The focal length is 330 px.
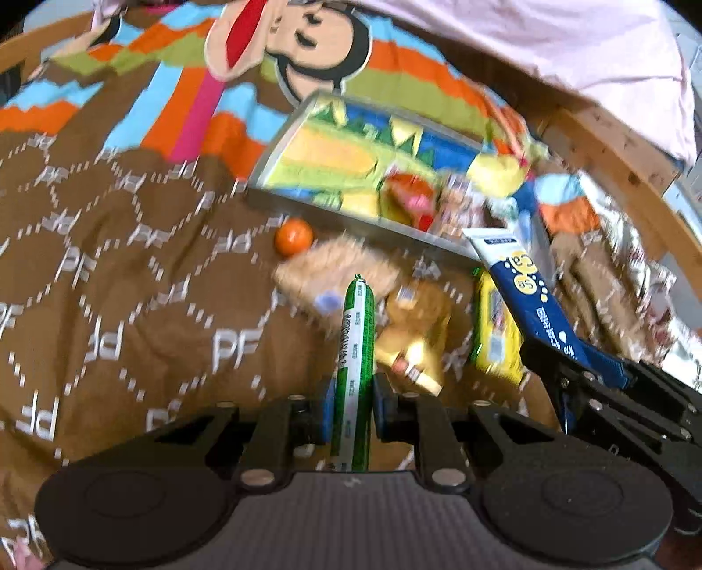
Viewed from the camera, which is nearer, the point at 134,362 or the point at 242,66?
the point at 134,362

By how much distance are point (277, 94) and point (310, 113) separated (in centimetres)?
5.8

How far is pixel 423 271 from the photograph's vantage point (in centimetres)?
31.0

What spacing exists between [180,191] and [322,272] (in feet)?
0.534

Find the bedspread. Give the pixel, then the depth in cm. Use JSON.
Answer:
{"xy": [110, 272], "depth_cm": 18.5}

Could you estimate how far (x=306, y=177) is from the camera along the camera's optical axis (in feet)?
1.134

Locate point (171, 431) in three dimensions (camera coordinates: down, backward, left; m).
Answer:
(0.034, -0.073, 0.049)

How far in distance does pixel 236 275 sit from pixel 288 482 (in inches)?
7.87

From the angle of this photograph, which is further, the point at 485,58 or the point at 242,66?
the point at 485,58

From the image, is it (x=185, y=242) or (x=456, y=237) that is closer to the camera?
(x=185, y=242)

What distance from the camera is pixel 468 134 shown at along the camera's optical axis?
0.485 meters

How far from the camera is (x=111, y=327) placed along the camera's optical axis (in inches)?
6.59

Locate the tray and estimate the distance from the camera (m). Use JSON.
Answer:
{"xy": [281, 145], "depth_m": 0.346}

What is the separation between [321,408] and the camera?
0.102m

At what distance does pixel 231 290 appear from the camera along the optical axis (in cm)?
22.3

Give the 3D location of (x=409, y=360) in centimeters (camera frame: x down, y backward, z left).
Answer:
(4.2, -23.9, -4.2)

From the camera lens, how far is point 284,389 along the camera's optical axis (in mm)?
200

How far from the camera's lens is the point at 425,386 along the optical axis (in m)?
0.233

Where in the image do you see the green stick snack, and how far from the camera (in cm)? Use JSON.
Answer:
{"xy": [354, 351], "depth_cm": 15.0}

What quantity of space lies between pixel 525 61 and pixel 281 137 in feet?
1.837
